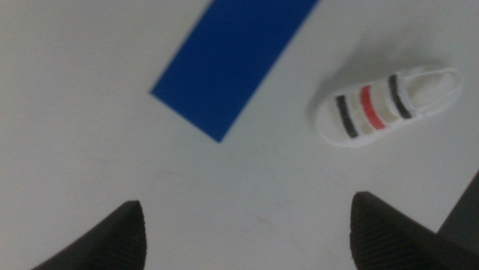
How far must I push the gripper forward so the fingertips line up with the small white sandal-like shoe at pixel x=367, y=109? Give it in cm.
19.1cm
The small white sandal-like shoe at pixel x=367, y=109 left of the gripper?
No
